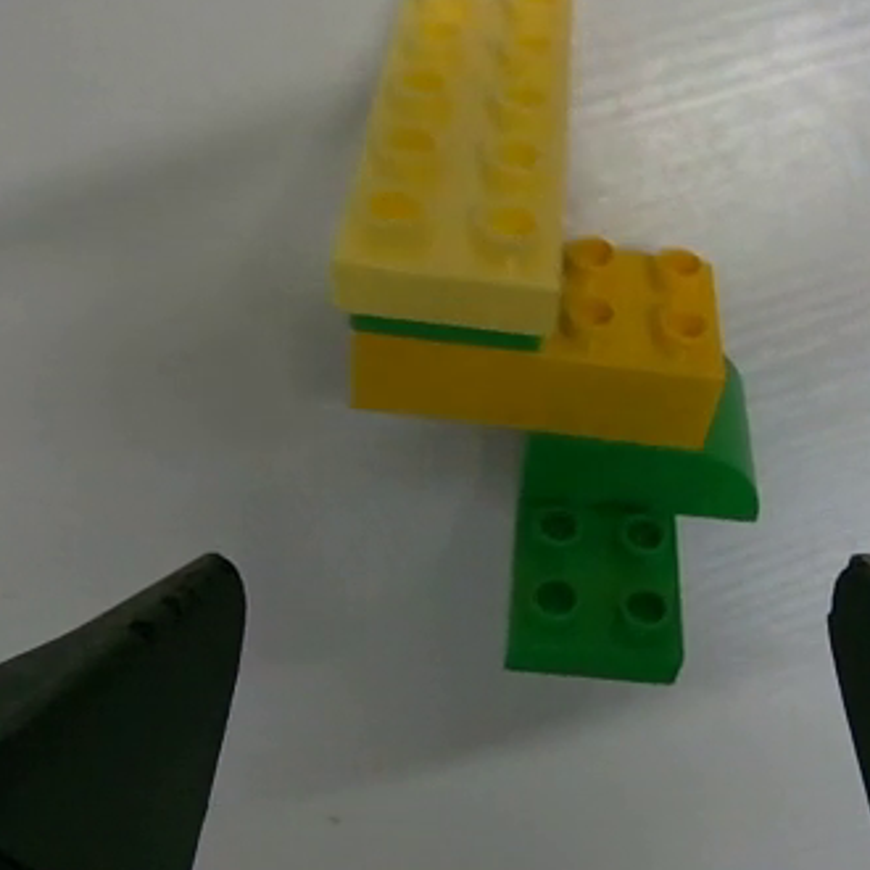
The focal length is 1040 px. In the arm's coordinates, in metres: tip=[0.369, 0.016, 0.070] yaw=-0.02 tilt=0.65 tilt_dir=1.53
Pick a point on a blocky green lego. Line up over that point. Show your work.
Blocky green lego: at (597, 578)
Spot straight below the gripper: (531, 490)
Error right in the picture ≈ 0.011 m
Error up in the picture ≈ -0.014 m
Picture right, in the arm's axes = (cos(yaw), sin(yaw)) = (cos(-0.02), sin(-0.02)) = (1.000, -0.020)
Picture up, in the arm's axes = (-sin(yaw), cos(yaw)) = (0.020, 1.000)
Move = error right × picture right + error up × picture up = 0.011 × (1.000, -0.020) + (-0.014) × (0.020, 1.000) = (0.011, -0.014) m
New position = tip + move = (0.369, 0.016) + (0.011, -0.014) = (0.380, 0.002) m
Distance to move = √(0.011² + (-0.014)²) = 0.018 m
Lined up already (within 0.02 m)? 0.018 < 0.02, so yes
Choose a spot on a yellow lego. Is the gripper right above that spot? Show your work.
Yellow lego: at (449, 230)
Spot straight below the gripper: (531, 490)
Error right in the picture ≈ -0.012 m
Error up in the picture ≈ 0.049 m
Picture right, in the arm's axes = (cos(yaw), sin(yaw)) = (cos(-0.02), sin(-0.02)) = (1.000, -0.020)
Picture up, in the arm's axes = (-sin(yaw), cos(yaw)) = (0.020, 1.000)
Move = error right × picture right + error up × picture up = -0.012 × (1.000, -0.020) + 0.049 × (0.020, 1.000) = (-0.011, 0.049) m
New position = tip + move = (0.369, 0.016) + (-0.011, 0.049) = (0.358, 0.065) m
Distance to move = √((-0.011)² + 0.049²) = 0.050 m
Lined up (within 0.02 m)? 0.050 ≥ 0.02, so no
